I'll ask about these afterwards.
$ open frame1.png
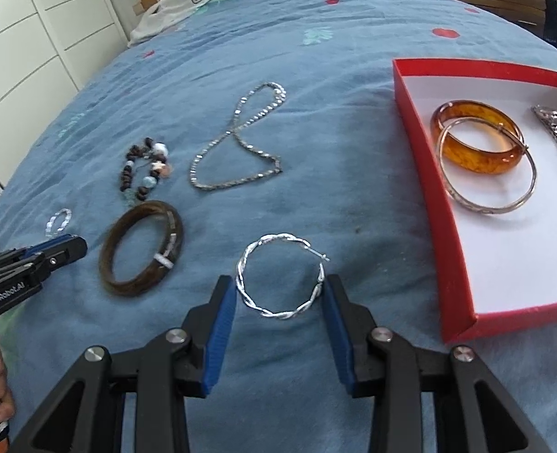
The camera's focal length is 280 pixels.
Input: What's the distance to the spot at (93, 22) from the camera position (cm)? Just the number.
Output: 109.3
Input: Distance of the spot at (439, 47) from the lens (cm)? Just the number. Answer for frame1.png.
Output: 25.3
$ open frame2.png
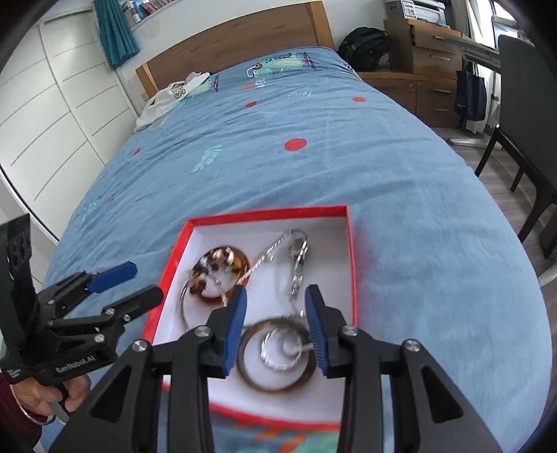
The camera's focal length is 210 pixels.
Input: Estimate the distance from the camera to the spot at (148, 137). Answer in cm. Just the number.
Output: 83.5
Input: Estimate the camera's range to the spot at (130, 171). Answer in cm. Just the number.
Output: 59.2
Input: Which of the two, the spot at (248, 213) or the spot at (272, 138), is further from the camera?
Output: spot at (272, 138)
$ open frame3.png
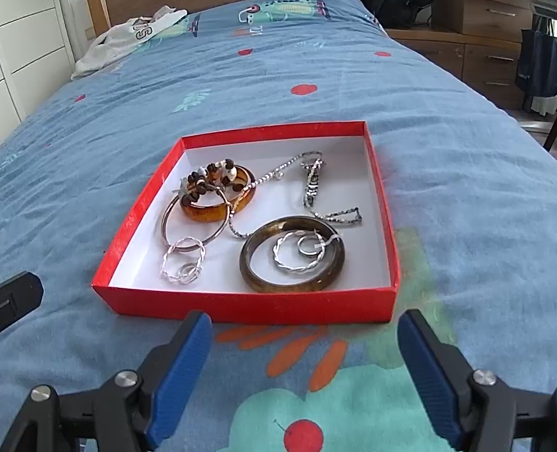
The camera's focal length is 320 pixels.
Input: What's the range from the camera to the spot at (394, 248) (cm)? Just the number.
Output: 18.0
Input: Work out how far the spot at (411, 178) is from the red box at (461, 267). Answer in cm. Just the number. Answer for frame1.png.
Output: 7.7
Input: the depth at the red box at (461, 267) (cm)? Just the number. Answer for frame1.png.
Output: 8.2
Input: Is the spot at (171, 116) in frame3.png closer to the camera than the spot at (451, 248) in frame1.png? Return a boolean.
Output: false
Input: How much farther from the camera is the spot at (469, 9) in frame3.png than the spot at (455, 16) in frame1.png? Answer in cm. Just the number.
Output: 73.8
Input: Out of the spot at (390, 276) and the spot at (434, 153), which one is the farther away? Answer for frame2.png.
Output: spot at (434, 153)
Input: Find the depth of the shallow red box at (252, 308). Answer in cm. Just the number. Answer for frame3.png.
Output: 18.2
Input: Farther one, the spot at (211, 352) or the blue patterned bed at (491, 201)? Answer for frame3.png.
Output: blue patterned bed at (491, 201)
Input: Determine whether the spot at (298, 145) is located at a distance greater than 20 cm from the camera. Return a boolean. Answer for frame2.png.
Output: true
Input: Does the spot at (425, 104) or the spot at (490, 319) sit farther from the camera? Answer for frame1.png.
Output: spot at (425, 104)
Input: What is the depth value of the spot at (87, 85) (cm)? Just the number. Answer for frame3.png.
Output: 94.9
